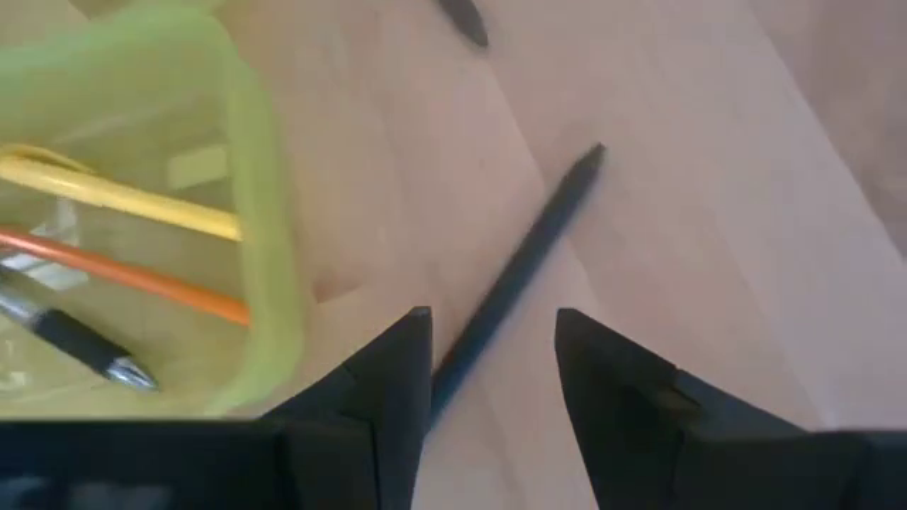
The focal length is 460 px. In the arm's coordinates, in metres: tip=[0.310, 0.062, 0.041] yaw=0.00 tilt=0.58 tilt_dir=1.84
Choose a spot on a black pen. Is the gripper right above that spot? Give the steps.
Black pen: pixel (48, 323)
Spot straight below the gripper: (509, 338)
Offset right in the picture ≈ -0.170 m
Offset up in the picture ≈ 0.005 m
Picture right, in the arm's axes = (cos(yaw), sin(yaw)) = (cos(0.00), sin(0.00)) = (1.000, 0.000)
Picture up, in the arm's axes = (-sin(yaw), cos(yaw)) = (0.000, 1.000)
Move = offset right × picture right + offset up × picture up = -0.170 × (1.000, 0.000) + 0.005 × (0.000, 1.000) = (-0.170, 0.005) m
New position = tip + move = (0.310, 0.062) + (-0.170, 0.005) = (0.140, 0.067) m
Length of the move = √((-0.170)² + 0.005²) = 0.170 m
Lined up (within 0.02 m)? 0.170 ≥ 0.02, so no
